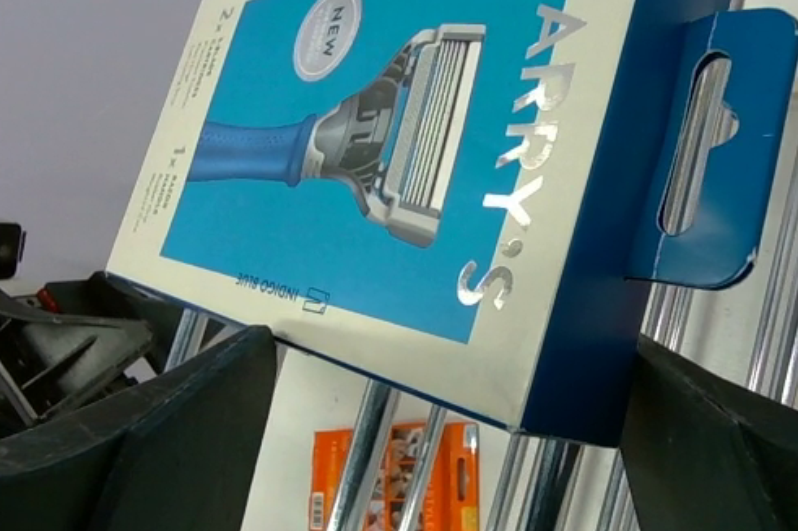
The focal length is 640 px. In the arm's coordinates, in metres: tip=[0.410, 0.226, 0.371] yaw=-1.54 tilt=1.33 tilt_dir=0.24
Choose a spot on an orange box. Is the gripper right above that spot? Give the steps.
Orange box: at (449, 517)
Going straight down, the gripper lands at: (427, 328)
Error right in the picture ≈ -0.283 m (measured parallel to the ground, though from here the point appears right of the landing spot)
Error up in the picture ≈ -0.045 m
Picture right, in the arm's axes = (cos(yaw), sin(yaw)) = (cos(-1.54), sin(-1.54)) = (0.031, -1.000)
Picture up, in the arm's axes = (-sin(yaw), cos(yaw)) = (1.000, 0.031)
Move = error right × picture right + error up × picture up = -0.283 × (0.031, -1.000) + (-0.045) × (1.000, 0.031) = (-0.054, 0.282) m
Target = tip + move = (0.410, 0.226) + (-0.054, 0.282) = (0.356, 0.508) m
Length of the move = √((-0.054)² + 0.282²) = 0.287 m
Lined up (within 0.02 m)? 0.287 ≥ 0.02, so no
